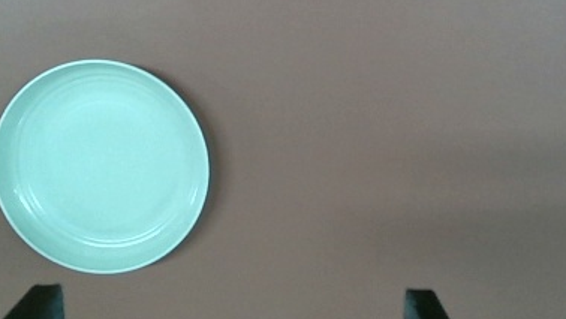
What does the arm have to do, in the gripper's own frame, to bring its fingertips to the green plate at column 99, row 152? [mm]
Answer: Go 153 millimetres left, 42 millimetres down and 380 millimetres forward.
